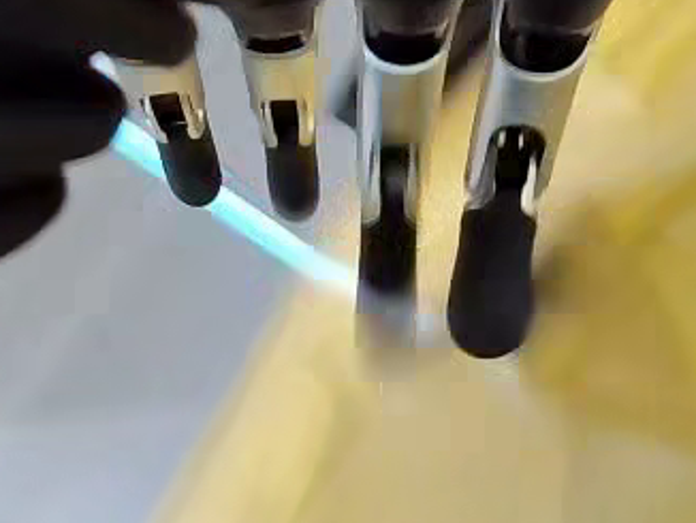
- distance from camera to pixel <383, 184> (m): 0.13
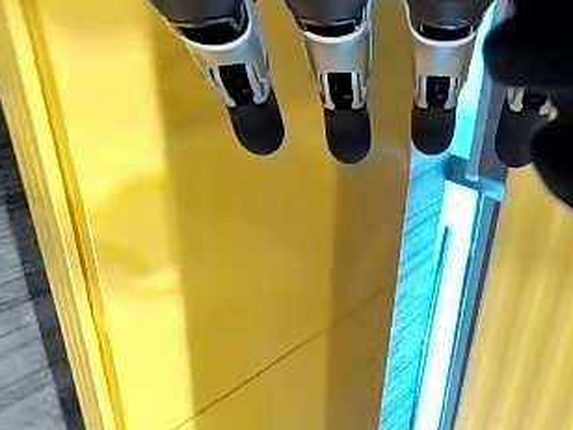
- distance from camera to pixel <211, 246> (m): 0.45
